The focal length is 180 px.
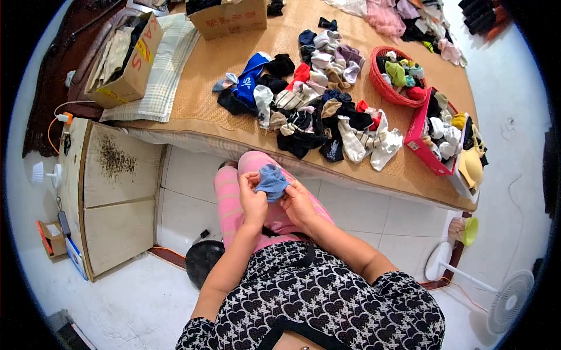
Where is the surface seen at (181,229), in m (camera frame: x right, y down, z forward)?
(-0.650, 0.373, 1.005)

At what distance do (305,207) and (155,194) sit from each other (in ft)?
3.435

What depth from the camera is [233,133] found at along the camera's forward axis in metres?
0.573

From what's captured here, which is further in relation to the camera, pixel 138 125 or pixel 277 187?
pixel 138 125

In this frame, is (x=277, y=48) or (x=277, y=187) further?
(x=277, y=48)

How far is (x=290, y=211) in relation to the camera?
0.438 metres

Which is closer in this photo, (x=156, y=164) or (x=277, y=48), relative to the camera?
(x=277, y=48)

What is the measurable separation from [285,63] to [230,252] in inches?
24.96

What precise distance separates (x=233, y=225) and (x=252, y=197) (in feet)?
0.620

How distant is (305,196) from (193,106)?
516 mm

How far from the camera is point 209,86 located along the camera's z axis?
0.597 m

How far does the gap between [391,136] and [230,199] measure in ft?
1.959

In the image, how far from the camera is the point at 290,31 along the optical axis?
2.025ft

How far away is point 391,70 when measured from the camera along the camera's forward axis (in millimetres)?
502

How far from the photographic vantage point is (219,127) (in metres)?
0.577

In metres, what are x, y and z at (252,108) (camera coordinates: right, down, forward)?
(-0.094, -0.213, 0.560)

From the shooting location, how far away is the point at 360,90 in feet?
1.979

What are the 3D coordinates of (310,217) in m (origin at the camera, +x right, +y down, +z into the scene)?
(0.066, 0.101, 0.400)

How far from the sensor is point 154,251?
92.6cm

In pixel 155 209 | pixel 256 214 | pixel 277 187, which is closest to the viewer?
pixel 256 214

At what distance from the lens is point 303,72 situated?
0.567 meters

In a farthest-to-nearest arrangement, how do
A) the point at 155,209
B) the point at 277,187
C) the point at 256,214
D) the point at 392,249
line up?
the point at 155,209
the point at 392,249
the point at 277,187
the point at 256,214

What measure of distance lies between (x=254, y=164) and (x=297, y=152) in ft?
0.453
